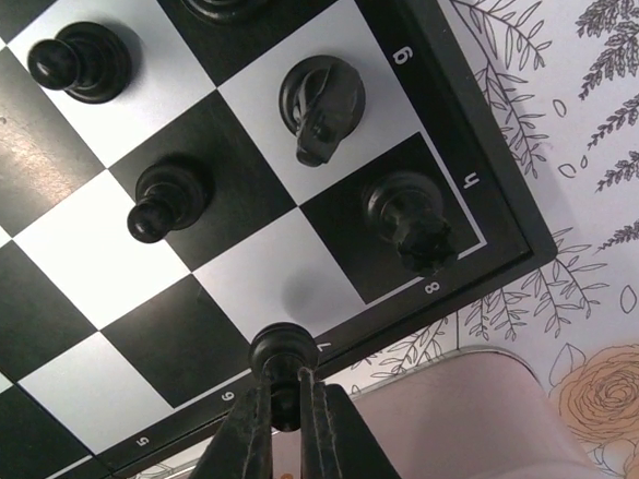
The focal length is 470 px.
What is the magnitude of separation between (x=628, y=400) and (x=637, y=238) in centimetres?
5.8

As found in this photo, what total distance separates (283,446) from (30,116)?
116 millimetres

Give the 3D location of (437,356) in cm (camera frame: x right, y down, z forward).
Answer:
(3.6, 3.6, 14.7)

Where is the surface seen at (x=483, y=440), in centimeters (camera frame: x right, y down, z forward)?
(4.0, 4.9, 11.6)

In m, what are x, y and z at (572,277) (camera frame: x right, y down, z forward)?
(0.072, 0.011, 0.138)

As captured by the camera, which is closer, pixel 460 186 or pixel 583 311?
pixel 460 186

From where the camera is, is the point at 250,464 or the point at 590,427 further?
the point at 590,427

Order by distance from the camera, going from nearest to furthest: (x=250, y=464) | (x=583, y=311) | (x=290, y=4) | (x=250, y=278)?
(x=250, y=464) → (x=290, y=4) → (x=250, y=278) → (x=583, y=311)

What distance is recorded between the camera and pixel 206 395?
0.424 feet

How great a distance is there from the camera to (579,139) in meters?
0.12

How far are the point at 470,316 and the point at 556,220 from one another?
0.04 metres

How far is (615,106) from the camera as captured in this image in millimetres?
121

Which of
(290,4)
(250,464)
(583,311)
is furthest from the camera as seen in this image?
(583,311)

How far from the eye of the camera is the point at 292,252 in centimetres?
11.4

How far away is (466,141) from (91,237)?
0.296 feet

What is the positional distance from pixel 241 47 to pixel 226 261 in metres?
0.05

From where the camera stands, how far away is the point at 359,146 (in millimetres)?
105

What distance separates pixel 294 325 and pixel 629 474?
0.14 meters

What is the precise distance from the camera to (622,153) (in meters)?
0.12

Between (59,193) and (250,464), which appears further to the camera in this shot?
(59,193)

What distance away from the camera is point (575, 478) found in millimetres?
103

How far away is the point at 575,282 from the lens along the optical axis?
0.14m

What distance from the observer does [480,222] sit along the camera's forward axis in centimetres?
11.3
